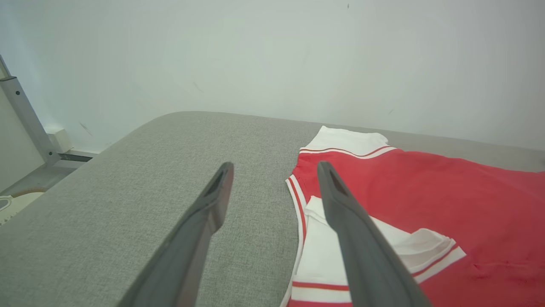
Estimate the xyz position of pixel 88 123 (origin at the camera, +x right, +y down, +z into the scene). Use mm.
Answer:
(-659, -139, 703)

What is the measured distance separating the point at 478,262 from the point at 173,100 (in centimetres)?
74.3

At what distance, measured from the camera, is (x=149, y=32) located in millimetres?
541

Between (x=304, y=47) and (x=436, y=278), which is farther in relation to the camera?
(x=304, y=47)

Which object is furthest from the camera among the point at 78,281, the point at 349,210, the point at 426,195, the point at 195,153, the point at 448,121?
the point at 448,121

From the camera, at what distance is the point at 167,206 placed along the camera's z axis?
0.233m

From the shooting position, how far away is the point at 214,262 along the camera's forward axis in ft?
0.611

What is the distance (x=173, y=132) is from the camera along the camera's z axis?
0.383m

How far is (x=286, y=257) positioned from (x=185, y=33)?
60.9cm

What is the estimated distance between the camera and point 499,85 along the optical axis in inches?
20.88

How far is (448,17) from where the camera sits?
466mm

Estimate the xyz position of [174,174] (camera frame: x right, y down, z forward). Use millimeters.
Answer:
(-135, 16, 277)

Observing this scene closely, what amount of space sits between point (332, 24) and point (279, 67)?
0.546 feet

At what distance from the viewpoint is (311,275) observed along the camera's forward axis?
0.165 meters

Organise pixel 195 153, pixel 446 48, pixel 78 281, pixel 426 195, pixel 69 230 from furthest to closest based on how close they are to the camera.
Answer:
pixel 446 48 > pixel 195 153 > pixel 426 195 > pixel 69 230 > pixel 78 281

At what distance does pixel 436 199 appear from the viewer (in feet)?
0.831

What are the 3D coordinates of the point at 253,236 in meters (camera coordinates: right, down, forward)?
(-0.020, 0.075, 0.207)

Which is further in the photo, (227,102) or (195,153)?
(227,102)

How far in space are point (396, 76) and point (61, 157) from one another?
1.163m

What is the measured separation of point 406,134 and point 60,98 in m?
1.053

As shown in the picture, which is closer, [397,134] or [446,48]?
[397,134]

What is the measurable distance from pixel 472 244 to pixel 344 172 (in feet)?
0.506

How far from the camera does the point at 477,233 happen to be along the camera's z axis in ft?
0.702
